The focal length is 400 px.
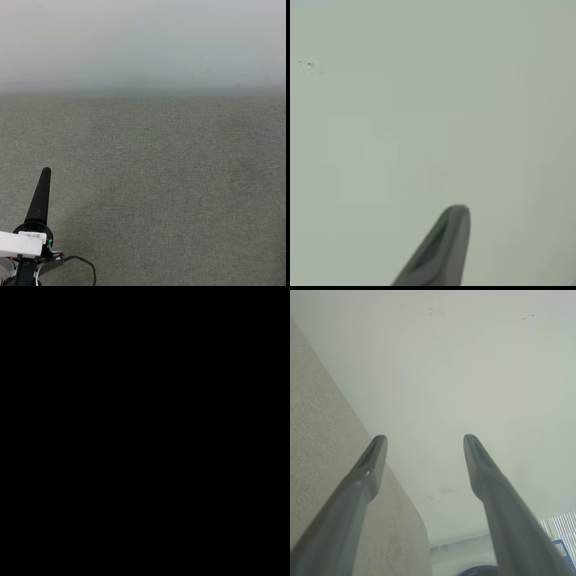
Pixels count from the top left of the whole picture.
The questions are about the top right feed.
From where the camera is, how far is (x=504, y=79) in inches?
23.64

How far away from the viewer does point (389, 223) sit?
808mm

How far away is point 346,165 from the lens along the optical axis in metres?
0.777

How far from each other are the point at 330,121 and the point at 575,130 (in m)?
0.409

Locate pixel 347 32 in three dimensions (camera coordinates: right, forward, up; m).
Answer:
(-0.118, 0.660, 0.158)

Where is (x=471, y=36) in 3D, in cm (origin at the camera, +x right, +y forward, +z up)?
(5.6, 59.3, 15.1)

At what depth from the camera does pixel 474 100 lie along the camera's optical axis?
634 millimetres

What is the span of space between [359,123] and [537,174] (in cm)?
30.5

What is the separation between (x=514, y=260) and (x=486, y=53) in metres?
0.394

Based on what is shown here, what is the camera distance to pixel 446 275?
0.088 m

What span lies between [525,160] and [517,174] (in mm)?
31

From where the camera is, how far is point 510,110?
618 millimetres

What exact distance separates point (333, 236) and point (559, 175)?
0.490m

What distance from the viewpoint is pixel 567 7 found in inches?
20.72

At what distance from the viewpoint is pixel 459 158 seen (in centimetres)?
68.9

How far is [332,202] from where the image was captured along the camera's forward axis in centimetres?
83.1

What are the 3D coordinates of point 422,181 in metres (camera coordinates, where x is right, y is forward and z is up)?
(-0.018, 0.738, -0.069)

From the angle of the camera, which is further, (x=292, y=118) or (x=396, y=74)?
(x=292, y=118)

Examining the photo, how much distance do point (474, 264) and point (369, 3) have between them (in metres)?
0.492
